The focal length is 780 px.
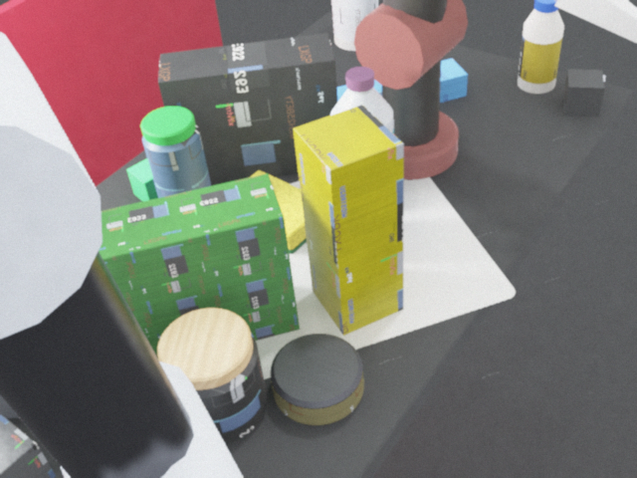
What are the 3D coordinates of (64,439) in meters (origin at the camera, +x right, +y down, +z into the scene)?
(-0.137, 0.108, 0.419)

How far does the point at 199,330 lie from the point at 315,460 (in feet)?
0.499

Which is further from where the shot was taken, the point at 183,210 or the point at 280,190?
the point at 280,190

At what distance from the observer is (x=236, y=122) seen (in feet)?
2.996

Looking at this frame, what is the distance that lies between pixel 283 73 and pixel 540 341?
1.176 meters

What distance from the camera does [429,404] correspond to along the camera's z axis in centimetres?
171.3

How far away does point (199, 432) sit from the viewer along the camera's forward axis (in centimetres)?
51.3

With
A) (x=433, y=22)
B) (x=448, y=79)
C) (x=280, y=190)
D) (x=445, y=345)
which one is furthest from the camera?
(x=448, y=79)

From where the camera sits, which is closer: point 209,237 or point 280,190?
point 209,237

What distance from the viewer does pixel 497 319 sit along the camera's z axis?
1.876m

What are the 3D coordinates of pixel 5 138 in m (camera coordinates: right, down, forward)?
(-0.112, -0.036, 0.279)

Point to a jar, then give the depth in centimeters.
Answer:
(219, 367), 63.9 centimeters

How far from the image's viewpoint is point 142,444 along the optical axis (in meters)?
0.446

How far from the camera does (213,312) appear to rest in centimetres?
68.5

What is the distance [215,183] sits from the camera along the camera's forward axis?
97.0cm

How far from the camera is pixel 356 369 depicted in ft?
2.302

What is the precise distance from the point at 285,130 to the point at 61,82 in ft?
1.587

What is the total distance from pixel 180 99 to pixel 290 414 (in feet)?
1.276
